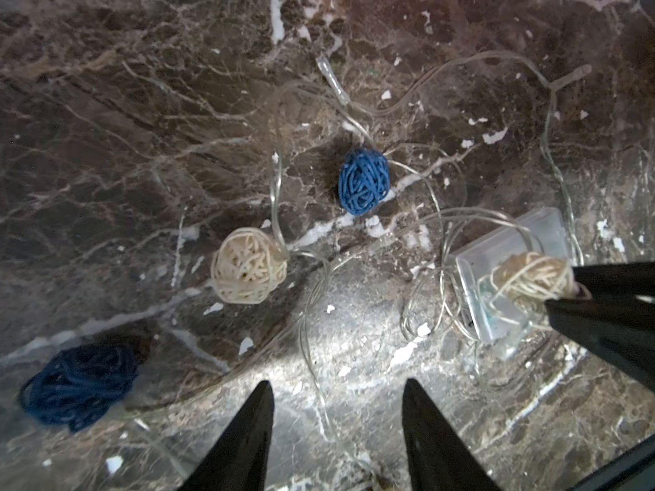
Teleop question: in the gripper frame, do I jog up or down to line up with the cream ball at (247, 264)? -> up
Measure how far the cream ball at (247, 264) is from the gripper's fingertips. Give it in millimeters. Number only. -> 61
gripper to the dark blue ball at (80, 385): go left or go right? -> left
